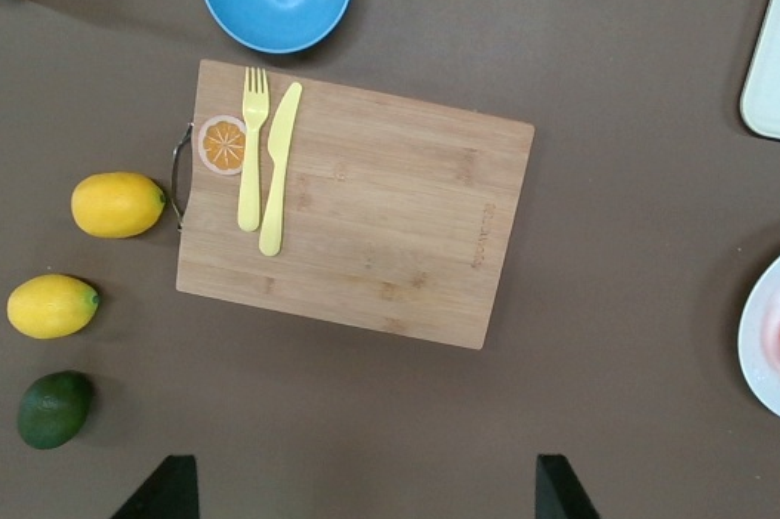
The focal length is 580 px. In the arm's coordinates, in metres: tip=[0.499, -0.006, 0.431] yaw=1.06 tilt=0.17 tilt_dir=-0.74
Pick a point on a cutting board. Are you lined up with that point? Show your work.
Cutting board: pixel (404, 185)
Spot straight below the gripper: (409, 204)
Gap right in the picture ≈ -0.004 m
Gap up in the picture ≈ 0.020 m
Picture right, in the arm's axes = (cos(yaw), sin(yaw)) = (cos(1.06), sin(1.06)) = (0.489, 0.872)
Picture up, in the arm's axes = (-sin(yaw), cos(yaw)) = (-0.872, 0.489)
Move = gap right × picture right + gap up × picture up = -0.004 × (0.489, 0.872) + 0.020 × (-0.872, 0.489) = (-0.019, 0.006) m
New position = tip + move = (0.499, -0.006) + (-0.019, 0.006) = (0.480, 0.000) m
Distance to move = √((-0.019)² + 0.006²) = 0.01992 m
Lined up (within 0.02 m)? 0.01992 < 0.02, so yes
